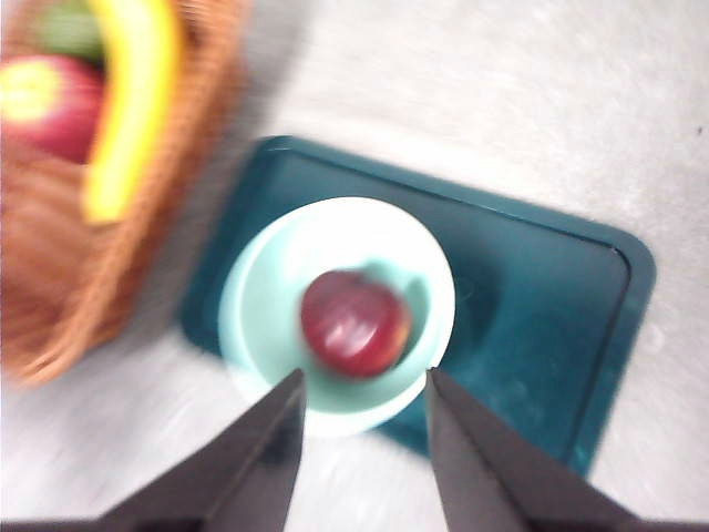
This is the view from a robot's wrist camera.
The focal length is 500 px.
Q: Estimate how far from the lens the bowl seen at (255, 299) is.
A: 28.3 centimetres
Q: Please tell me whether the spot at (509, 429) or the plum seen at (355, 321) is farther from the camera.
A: the plum seen at (355, 321)
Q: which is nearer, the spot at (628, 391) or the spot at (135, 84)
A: the spot at (628, 391)
